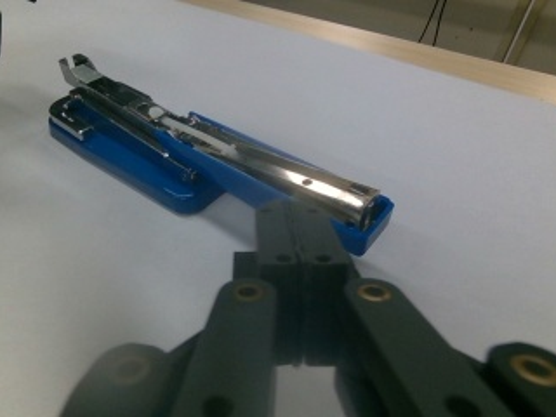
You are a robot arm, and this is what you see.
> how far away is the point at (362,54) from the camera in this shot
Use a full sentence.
The camera sees the point at (362,54) at a depth of 32.2 cm.
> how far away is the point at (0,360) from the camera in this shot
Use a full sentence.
The camera sees the point at (0,360) at a depth of 13.1 cm.
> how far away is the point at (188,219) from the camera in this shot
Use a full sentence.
The camera sees the point at (188,219) at a depth of 18.2 cm.
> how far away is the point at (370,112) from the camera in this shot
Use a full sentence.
The camera sees the point at (370,112) at a depth of 25.6 cm.
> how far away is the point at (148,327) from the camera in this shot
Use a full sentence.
The camera sees the point at (148,327) at a depth of 14.2 cm.
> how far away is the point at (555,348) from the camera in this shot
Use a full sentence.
The camera sees the point at (555,348) at a depth of 14.2 cm.
